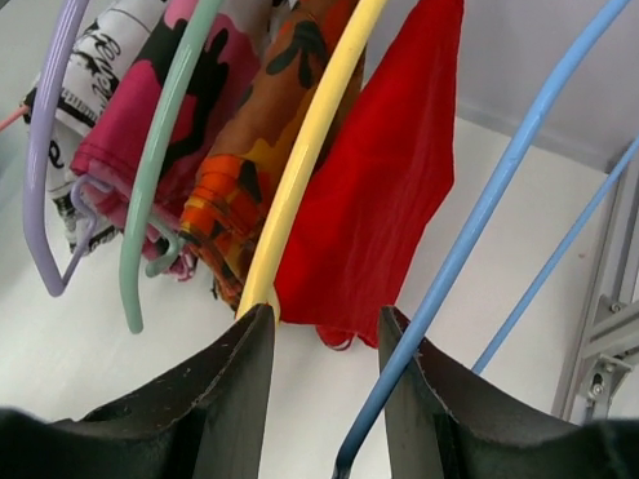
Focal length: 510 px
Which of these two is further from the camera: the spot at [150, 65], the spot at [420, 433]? The spot at [150, 65]
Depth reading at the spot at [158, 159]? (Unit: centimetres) Approximately 25.4 cm
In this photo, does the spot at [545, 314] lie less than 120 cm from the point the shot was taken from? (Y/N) Y
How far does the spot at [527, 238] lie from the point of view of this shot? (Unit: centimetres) Approximately 64.4 cm
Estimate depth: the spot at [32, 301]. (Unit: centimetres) Approximately 62.8 cm
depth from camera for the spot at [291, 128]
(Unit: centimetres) Approximately 37.3 cm
